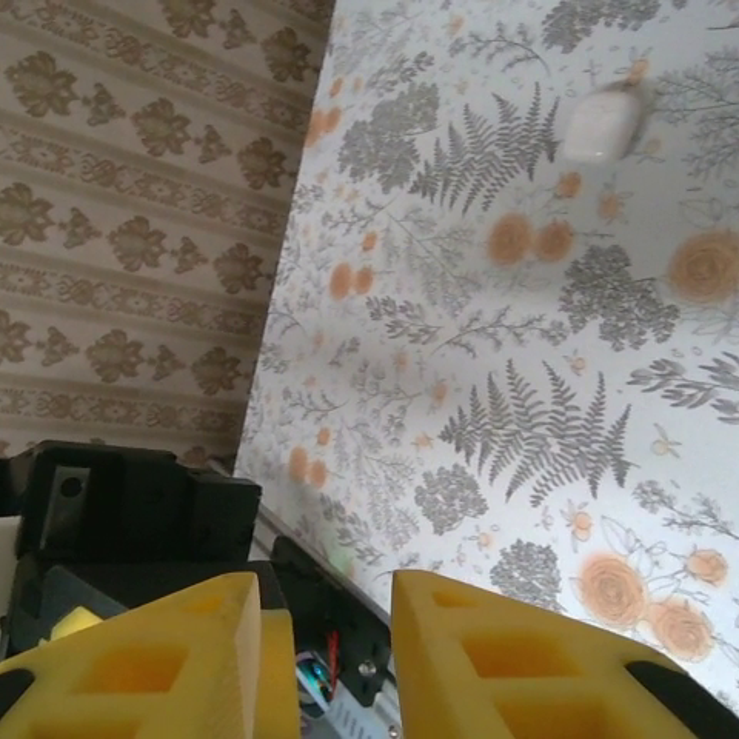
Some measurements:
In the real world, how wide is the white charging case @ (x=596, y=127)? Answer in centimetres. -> 4.1
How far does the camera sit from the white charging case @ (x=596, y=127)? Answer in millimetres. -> 381
